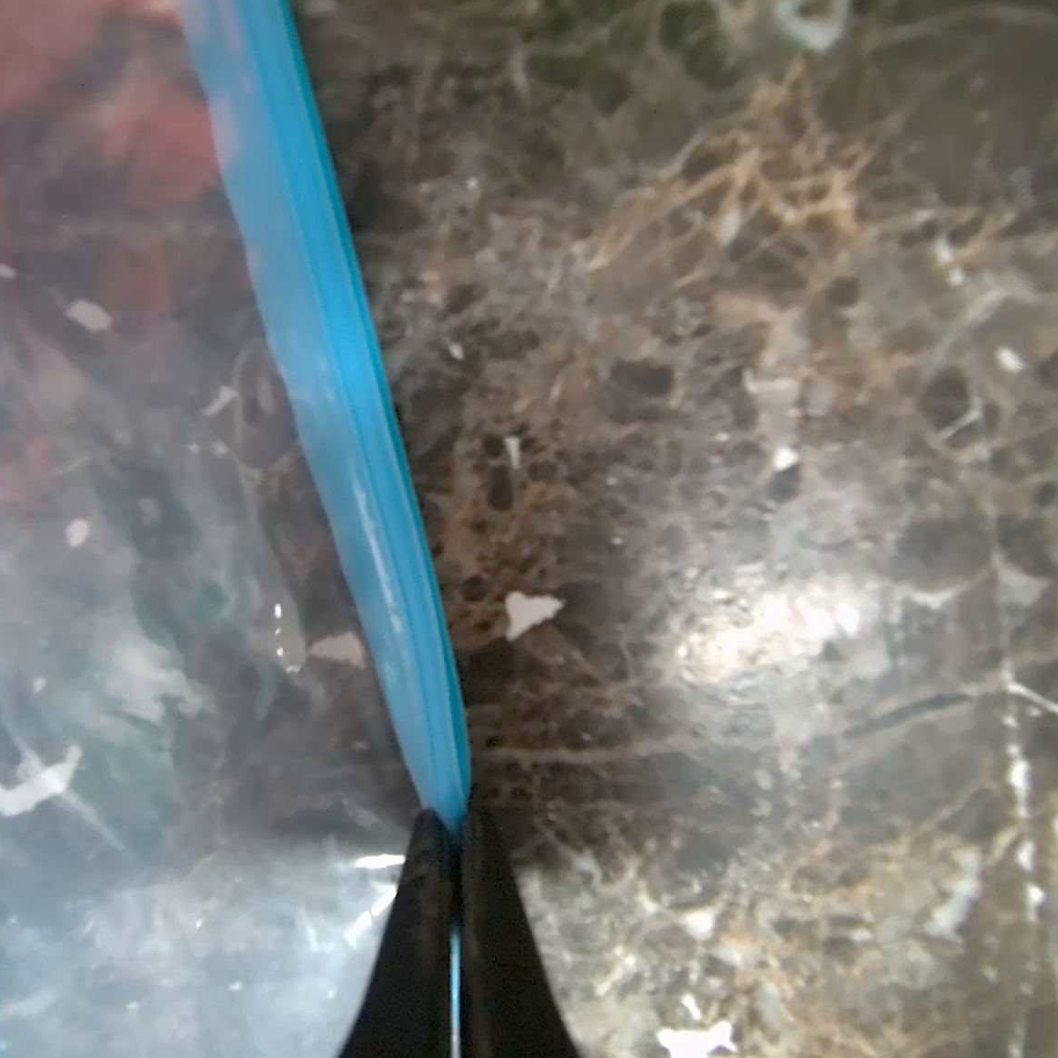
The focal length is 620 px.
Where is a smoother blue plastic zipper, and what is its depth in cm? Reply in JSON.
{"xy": [244, 45], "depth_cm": 7.2}
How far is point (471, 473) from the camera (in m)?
0.08
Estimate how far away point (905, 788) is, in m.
0.09
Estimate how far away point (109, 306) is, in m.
0.08
